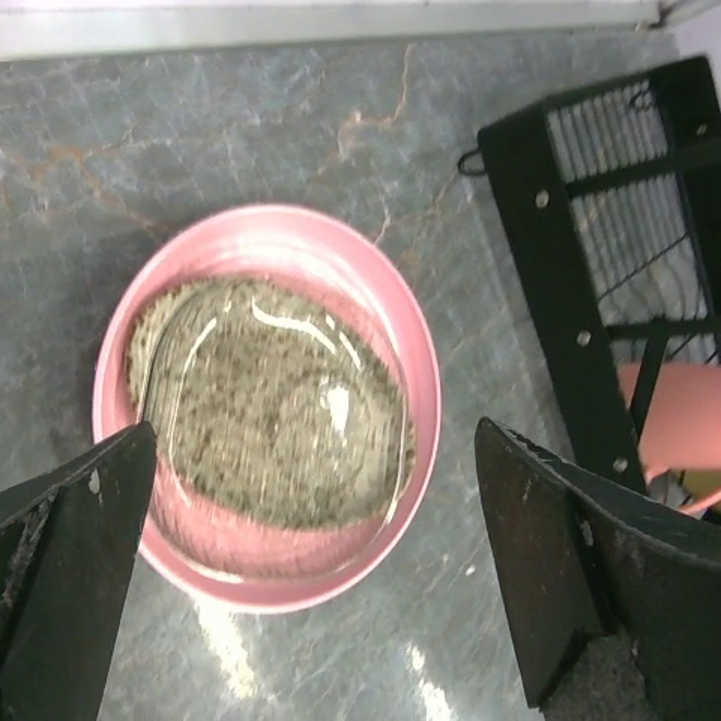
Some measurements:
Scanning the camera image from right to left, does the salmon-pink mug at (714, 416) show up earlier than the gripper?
yes

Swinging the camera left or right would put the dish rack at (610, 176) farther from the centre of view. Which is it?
left

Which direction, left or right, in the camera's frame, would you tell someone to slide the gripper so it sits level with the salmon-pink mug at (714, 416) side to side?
right

